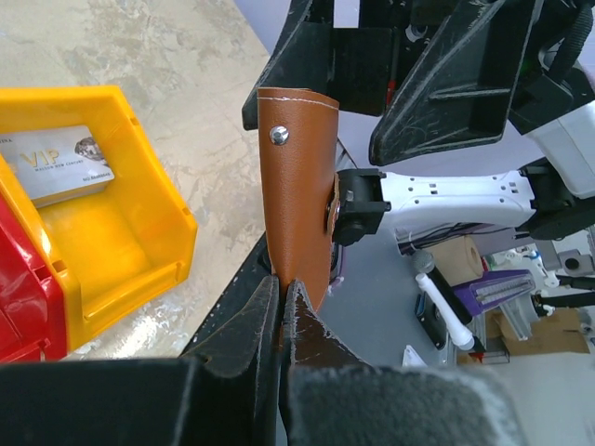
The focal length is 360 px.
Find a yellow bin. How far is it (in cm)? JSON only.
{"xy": [116, 246], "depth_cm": 33.8}
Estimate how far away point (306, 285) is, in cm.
15.1
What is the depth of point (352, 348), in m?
0.562
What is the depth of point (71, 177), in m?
0.297
